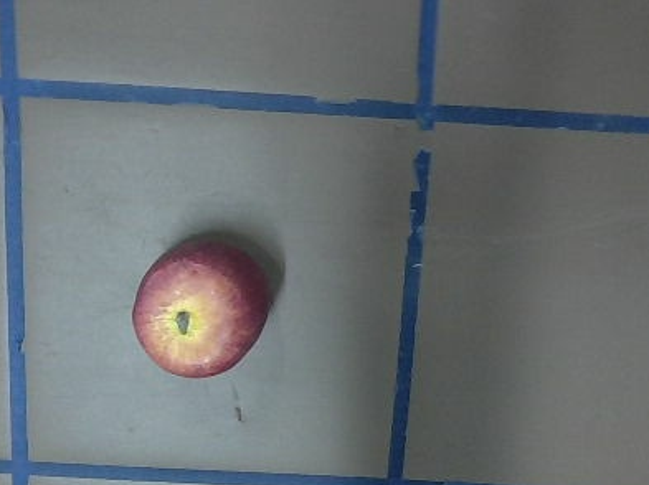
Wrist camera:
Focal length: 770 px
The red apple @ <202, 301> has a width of 78 mm.
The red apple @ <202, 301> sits 406 mm from the camera.
